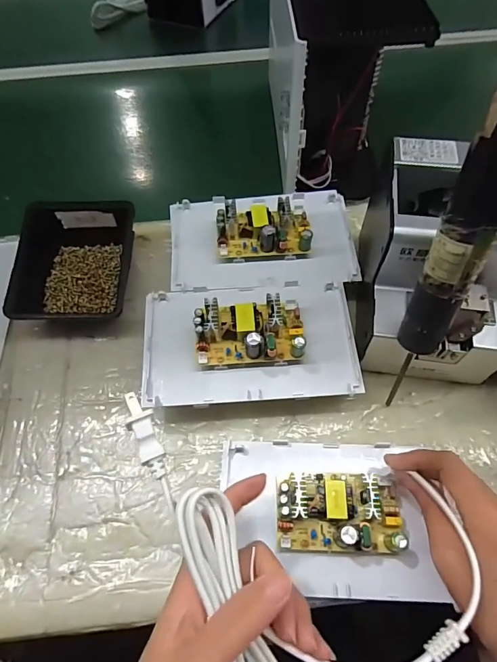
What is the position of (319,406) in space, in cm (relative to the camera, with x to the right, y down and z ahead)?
(6.9, 7.4, 39.1)

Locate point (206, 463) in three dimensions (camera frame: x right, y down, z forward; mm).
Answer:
(-39, 123, 368)

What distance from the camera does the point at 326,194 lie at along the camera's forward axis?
1.510 ft

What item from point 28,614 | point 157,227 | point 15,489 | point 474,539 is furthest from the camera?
point 157,227

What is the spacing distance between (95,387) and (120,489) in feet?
0.346

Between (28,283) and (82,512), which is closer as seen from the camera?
(82,512)

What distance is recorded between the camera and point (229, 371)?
365 millimetres

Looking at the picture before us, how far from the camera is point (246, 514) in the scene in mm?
344

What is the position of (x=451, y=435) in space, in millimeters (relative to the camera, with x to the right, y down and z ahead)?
(192, 99, 377)

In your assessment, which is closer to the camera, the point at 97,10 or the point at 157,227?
the point at 157,227

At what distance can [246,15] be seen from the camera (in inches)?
36.72

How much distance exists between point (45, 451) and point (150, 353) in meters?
0.137

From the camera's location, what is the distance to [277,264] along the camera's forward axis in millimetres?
427

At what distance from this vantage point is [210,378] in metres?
0.363

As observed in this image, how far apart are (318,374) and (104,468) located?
21.7cm

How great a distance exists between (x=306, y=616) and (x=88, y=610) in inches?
7.52

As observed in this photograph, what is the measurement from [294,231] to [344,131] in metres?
0.165

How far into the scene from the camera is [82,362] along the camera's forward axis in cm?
42.3

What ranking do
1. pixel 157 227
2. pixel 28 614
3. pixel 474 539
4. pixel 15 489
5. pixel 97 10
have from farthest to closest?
pixel 97 10 > pixel 157 227 > pixel 15 489 > pixel 28 614 > pixel 474 539

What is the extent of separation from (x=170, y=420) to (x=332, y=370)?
6.48 inches

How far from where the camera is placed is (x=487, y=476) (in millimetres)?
354

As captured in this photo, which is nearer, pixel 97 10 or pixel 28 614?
pixel 28 614

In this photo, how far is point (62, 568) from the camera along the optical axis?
331 mm
